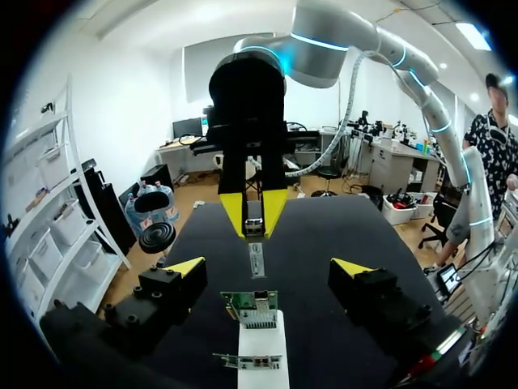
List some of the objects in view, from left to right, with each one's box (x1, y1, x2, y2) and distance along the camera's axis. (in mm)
1. large water bottle: [125, 193, 152, 237]; 1485 mm
2. black office chair: [134, 191, 176, 267]; 1018 mm
3. large water bottle: [155, 182, 180, 223]; 1761 mm
4. white desk: [155, 138, 217, 181]; 2966 mm
5. black computer monitor: [172, 118, 202, 139]; 2688 mm
6. green circuit board: [221, 291, 278, 329]; 183 mm
7. black round stool: [311, 166, 342, 197]; 1846 mm
8. white storage bin: [382, 195, 415, 225]; 1425 mm

